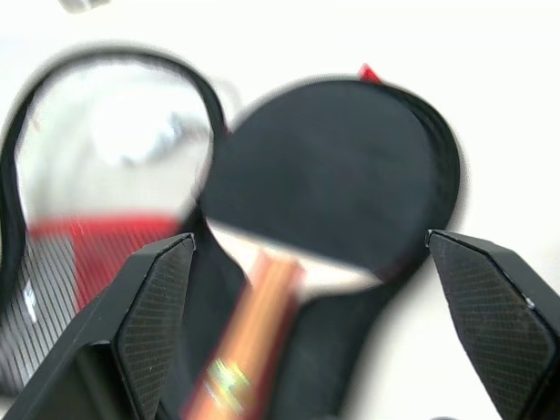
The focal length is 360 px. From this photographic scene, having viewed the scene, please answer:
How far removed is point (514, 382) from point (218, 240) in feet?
0.575

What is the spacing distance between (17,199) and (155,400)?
0.280 meters

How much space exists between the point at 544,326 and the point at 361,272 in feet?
0.452

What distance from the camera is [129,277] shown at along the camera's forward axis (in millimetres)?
72

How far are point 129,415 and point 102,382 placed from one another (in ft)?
0.036

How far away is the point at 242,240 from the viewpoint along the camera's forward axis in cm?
21.9

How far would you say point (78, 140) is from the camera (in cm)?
29.9

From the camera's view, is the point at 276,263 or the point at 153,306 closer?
the point at 153,306

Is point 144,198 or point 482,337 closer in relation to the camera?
point 482,337

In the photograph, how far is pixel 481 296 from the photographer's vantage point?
0.080 m

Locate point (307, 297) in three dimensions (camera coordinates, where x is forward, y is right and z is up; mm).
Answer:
(198, 15, -48)

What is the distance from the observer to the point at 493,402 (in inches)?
2.98

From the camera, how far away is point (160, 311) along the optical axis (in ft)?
0.253

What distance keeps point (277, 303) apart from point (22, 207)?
223mm

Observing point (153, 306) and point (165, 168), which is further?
point (165, 168)

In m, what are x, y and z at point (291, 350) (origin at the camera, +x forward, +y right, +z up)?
(0.186, 0.006, -0.073)

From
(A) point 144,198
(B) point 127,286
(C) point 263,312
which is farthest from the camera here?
(A) point 144,198

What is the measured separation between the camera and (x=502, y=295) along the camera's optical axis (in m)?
0.072

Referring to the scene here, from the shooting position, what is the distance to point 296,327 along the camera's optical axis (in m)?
0.192

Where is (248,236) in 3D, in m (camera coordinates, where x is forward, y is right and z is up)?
(0.221, -0.020, -0.016)

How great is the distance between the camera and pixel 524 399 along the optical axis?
6.6cm

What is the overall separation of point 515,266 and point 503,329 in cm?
1.3

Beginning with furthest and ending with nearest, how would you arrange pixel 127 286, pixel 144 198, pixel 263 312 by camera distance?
pixel 144 198 > pixel 263 312 > pixel 127 286
